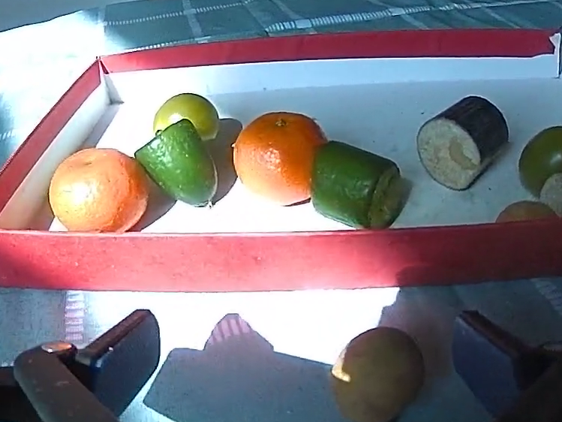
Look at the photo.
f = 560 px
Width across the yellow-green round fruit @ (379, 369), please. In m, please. 0.031
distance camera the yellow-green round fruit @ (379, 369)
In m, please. 0.156
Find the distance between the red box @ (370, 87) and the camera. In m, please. 0.352
